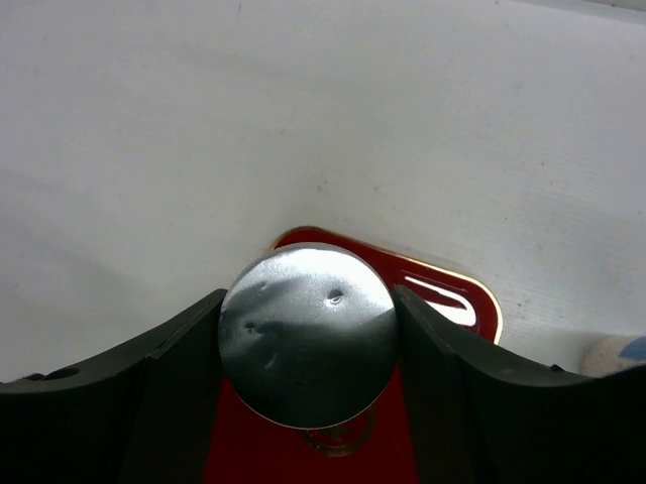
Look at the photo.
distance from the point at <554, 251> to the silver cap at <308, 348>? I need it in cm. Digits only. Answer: 24.4
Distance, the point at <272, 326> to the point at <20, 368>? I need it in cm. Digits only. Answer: 29.8
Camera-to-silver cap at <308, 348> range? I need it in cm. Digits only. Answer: 11.9
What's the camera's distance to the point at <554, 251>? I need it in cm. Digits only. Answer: 28.8
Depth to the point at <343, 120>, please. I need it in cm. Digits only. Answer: 32.8
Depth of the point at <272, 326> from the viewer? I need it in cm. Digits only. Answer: 12.0
